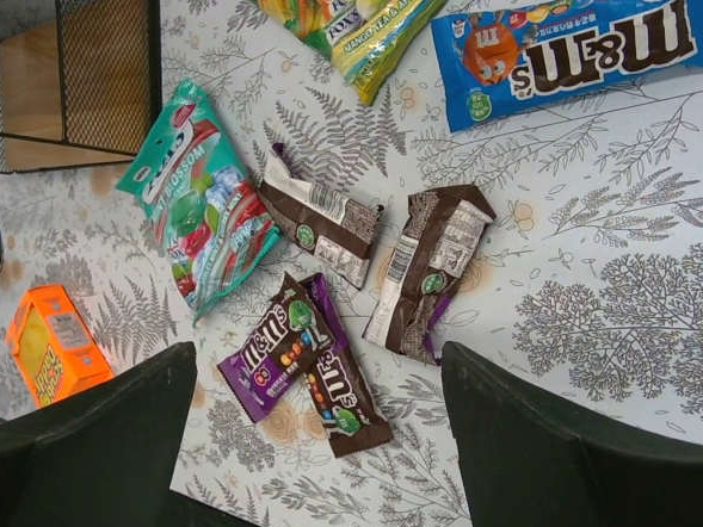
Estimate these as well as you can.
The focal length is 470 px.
(1) If a hook dragged the blue packet at (516, 60) horizontally until it reached the nearer side edge of the picture, would it move right or left?
Solution: right
(2) If the gripper moved left, as seen from its wrist camera, would that carry it toward the blue packet at (516, 60)?
Solution: no
